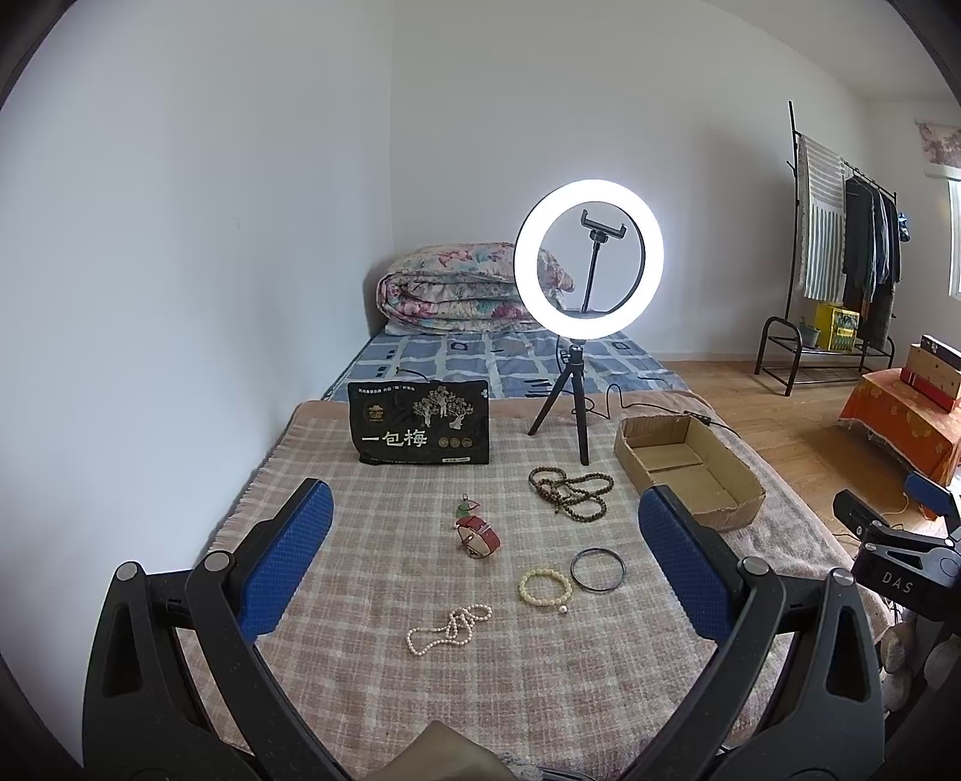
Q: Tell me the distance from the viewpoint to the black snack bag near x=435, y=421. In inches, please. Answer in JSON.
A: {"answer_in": 24.1}
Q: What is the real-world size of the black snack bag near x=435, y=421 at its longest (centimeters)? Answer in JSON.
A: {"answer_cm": 23.6}
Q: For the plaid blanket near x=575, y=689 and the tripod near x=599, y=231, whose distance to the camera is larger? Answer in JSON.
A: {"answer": "tripod"}
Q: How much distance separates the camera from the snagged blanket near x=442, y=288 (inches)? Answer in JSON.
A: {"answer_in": 53.4}
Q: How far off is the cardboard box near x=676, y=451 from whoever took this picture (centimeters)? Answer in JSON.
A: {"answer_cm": 62.0}
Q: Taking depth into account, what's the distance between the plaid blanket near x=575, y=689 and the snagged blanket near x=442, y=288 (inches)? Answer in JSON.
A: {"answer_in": 50.9}
